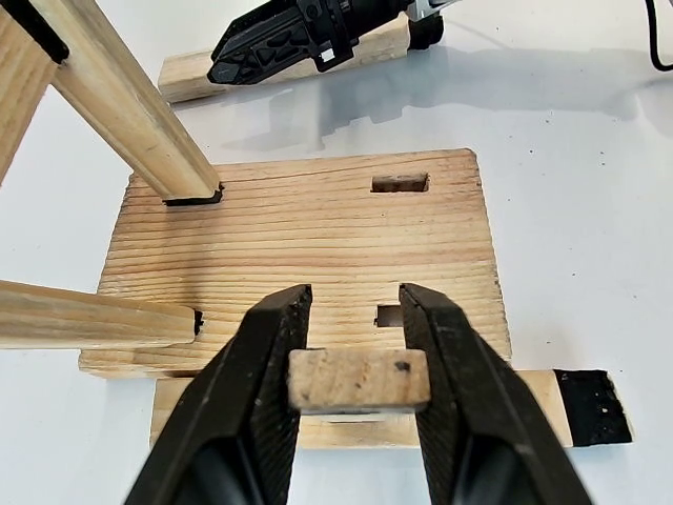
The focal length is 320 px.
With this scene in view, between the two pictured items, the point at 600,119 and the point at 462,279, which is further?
the point at 600,119

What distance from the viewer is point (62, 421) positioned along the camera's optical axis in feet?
0.615

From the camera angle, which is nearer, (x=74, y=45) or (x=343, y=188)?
(x=74, y=45)

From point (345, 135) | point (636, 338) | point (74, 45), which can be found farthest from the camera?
point (345, 135)

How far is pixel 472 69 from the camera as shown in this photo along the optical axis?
0.258 m

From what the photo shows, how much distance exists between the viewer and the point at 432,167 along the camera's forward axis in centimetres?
18.7

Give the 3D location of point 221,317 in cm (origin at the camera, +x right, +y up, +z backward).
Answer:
(-6.5, -2.3, -16.5)

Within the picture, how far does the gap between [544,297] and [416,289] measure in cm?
13.6

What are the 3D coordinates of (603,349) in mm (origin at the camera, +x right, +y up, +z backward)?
(140, -42, -174)

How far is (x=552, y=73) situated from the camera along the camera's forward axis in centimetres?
24.7

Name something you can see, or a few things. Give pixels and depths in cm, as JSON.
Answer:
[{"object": "short bar", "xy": [357, 380], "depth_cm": 6.8}]

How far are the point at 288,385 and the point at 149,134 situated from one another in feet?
0.481

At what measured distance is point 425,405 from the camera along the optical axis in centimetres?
6.7

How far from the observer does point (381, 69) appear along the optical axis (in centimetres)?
26.6

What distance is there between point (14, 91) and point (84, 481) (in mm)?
193

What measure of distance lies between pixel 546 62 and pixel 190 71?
290mm

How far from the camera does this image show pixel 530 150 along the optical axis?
224 mm

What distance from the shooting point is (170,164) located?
0.167m
